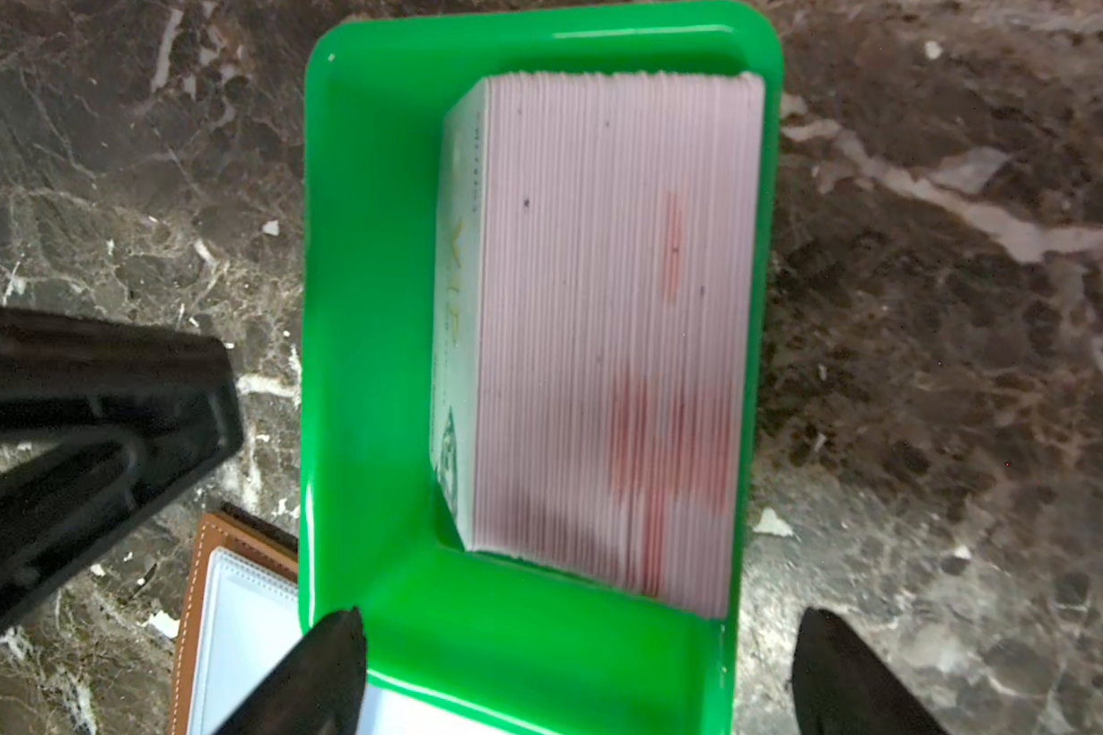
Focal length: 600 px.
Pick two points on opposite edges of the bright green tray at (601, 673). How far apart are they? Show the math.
Real size ~ 13.0 cm
Edges: (498, 726), (549, 11)
Size in the image = sqrt((549 - 498)**2 + (726 - 11)**2) = 717 px
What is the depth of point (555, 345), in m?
0.109
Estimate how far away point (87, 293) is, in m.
0.213
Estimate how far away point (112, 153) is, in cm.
20.4
